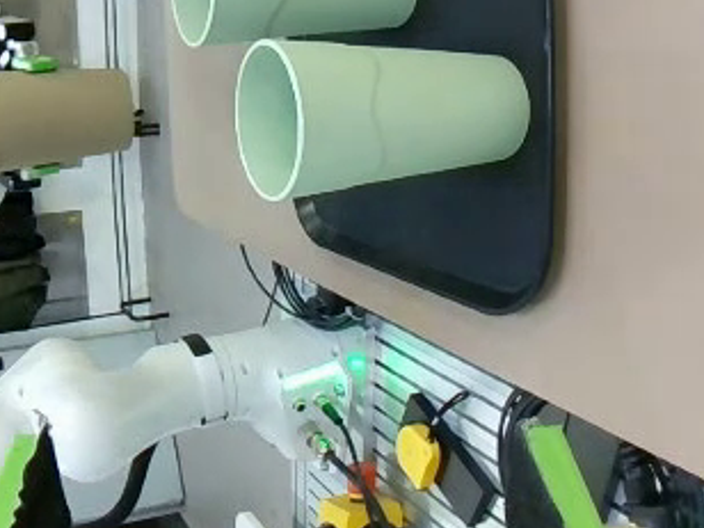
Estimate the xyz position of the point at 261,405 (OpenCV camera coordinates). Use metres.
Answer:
(-0.107, 0.172, 0.991)

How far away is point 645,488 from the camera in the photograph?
59.7cm

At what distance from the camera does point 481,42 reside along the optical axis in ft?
1.686

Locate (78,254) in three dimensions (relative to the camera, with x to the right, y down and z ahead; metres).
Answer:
(-1.349, -0.037, 3.964)

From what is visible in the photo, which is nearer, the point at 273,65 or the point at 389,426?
the point at 273,65

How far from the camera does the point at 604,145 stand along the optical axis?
0.439 meters

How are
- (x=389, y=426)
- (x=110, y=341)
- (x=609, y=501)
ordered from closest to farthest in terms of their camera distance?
1. (x=609, y=501)
2. (x=389, y=426)
3. (x=110, y=341)

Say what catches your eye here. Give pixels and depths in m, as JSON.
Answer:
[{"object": "tray", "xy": [462, 216], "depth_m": 0.564}, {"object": "lifted brown cup", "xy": [21, 124], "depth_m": 0.613}]

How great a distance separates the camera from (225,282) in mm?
3354

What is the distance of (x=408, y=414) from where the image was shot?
0.904m

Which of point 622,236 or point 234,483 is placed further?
point 234,483

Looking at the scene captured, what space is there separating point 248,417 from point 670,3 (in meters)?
0.749

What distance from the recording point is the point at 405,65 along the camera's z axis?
44.0 cm

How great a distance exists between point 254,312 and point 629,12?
2.769 metres

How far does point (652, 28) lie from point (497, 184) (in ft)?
0.522

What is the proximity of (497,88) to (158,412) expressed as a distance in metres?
0.615

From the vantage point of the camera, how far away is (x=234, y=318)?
3.303 m

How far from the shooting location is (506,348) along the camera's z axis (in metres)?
0.541
